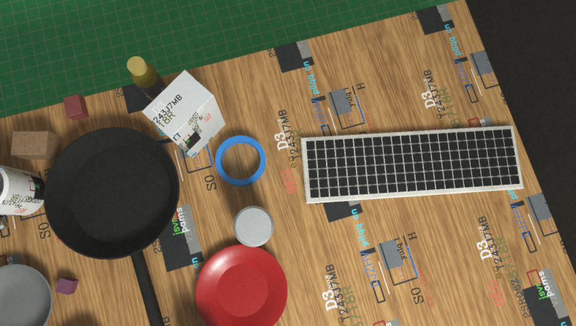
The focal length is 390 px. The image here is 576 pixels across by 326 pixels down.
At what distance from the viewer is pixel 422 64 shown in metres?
0.829

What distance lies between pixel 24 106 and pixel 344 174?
123.5 cm

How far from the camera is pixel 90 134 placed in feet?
2.384

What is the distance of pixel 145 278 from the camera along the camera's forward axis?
0.680 meters

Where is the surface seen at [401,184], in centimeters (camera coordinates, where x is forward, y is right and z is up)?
(76.5, 22.0, -4.2)

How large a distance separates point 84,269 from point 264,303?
33.8cm

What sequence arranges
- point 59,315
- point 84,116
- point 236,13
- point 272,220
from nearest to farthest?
point 272,220, point 59,315, point 84,116, point 236,13

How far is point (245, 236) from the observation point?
24.87 inches

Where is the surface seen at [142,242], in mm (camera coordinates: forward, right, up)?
(714, -263, -145)

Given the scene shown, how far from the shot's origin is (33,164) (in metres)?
0.756

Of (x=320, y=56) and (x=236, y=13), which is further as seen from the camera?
(x=236, y=13)

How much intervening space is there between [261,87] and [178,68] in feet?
2.468

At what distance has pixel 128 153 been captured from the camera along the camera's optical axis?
30.07 inches

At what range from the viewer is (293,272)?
2.440 feet

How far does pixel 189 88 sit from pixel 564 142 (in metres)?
0.659

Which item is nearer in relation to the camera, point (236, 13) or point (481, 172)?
point (481, 172)

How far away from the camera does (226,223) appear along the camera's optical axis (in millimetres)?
754
